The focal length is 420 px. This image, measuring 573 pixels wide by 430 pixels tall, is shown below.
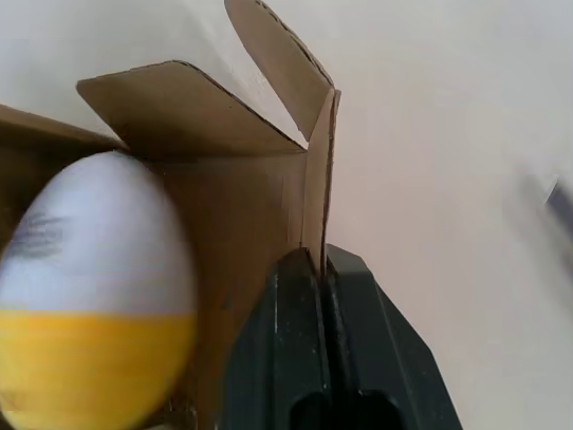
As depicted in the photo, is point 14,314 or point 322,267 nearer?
point 322,267

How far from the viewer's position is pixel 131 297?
0.111 meters

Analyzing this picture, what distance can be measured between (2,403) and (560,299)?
0.584 feet

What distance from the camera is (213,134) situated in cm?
13.3

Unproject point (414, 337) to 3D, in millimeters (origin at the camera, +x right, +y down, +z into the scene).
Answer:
(20, 19, 65)

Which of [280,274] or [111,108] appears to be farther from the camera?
[111,108]

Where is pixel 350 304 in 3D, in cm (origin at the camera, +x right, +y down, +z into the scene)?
(1.0, 1.5, 6.7)

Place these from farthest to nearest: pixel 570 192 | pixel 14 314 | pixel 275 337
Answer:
pixel 570 192 > pixel 14 314 > pixel 275 337

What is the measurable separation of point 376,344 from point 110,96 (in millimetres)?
113

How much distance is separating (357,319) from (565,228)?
0.125 metres

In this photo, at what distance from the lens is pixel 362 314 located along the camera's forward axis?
6.6 cm

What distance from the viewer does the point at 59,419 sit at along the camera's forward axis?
0.345ft

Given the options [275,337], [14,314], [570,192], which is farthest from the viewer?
[570,192]

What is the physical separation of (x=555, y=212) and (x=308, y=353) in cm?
13.5

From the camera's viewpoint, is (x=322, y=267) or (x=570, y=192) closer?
(x=322, y=267)

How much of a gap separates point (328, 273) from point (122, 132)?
0.339 feet

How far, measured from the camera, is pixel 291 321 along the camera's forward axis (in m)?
0.065

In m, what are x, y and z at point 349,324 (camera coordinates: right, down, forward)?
(0.010, 0.017, 0.064)

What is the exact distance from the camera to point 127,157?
0.439ft

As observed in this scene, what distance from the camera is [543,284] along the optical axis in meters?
0.149

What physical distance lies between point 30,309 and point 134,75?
0.227 ft

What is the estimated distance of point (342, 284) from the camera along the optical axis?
71mm

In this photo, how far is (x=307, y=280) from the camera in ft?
0.241
